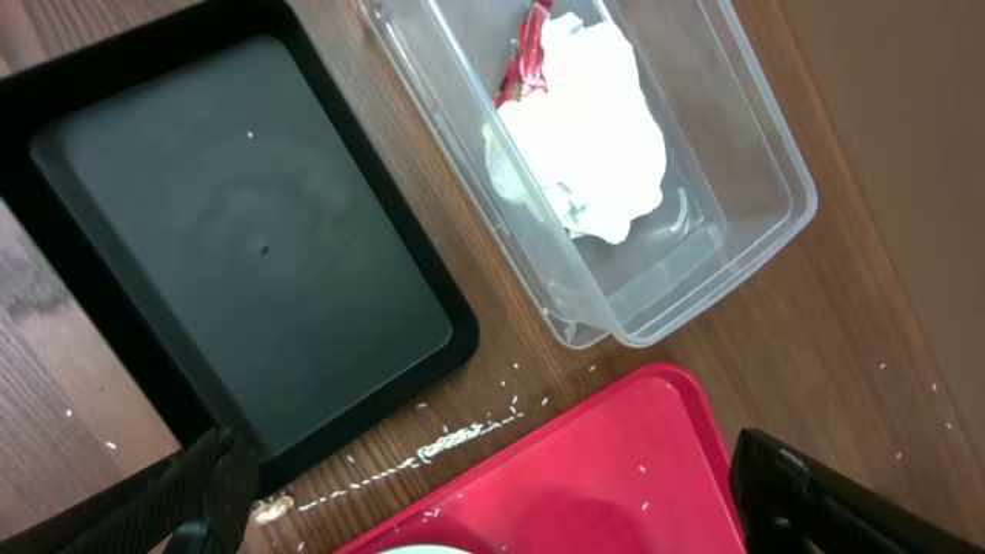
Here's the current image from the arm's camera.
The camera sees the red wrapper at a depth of 36.2 centimetres.
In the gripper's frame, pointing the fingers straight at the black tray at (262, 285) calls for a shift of 15.3 centimetres left and 7.8 centimetres down.
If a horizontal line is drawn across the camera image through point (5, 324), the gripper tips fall below it.
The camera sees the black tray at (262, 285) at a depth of 33.2 centimetres.
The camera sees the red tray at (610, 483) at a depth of 40.5 centimetres.
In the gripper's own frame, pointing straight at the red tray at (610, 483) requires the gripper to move down.
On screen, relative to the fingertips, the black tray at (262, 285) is higher.
